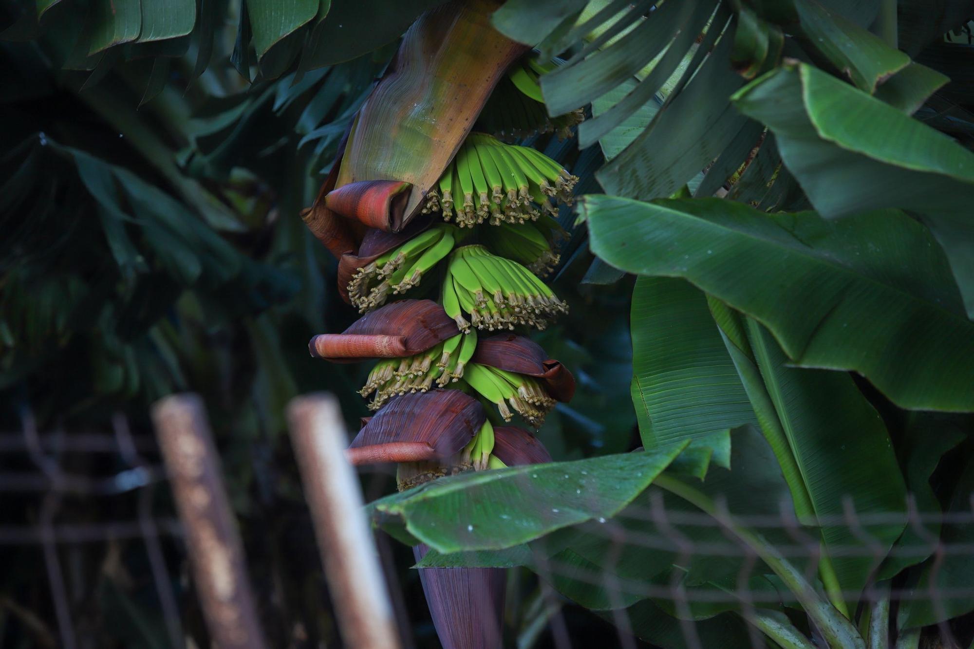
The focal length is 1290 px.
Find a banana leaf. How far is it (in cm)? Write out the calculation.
Location: (682, 370)
Edge pixels: (656, 279), (717, 464)
Apparent size = √((717 − 656)² + (464 − 279)²) = 195 px
Actual size ≈ 30.6 cm
Distance = focal length × actual size / apparent size = 1290 × 30.6 / 195 = 202.4 cm
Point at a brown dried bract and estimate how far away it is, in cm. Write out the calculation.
Location: (387, 333)
Edge pixels: (309, 351), (452, 320)
Apparent size = √((452 − 309)² + (351 − 320)²) = 146 px
Actual size ≈ 20.9 cm
Distance = focal length × actual size / apparent size = 1290 × 20.9 / 146 = 184.7 cm
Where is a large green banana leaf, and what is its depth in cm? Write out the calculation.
Location: (517, 500)
Edge pixels: (380, 523), (681, 450)
Apparent size = √((681 − 380)² + (523 − 450)²) = 310 px
Actual size ≈ 38.5 cm
Distance = focal length × actual size / apparent size = 1290 × 38.5 / 310 = 160.2 cm
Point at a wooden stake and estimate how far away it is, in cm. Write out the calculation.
Location: (342, 523)
Edge pixels: (307, 397), (373, 648)
Apparent size = √((373 − 307)² + (648 − 397)²) = 260 px
Actual size ≈ 23.4 cm
Distance = focal length × actual size / apparent size = 1290 × 23.4 / 260 = 116.1 cm
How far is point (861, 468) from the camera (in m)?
1.921
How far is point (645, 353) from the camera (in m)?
2.019
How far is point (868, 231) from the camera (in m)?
1.859
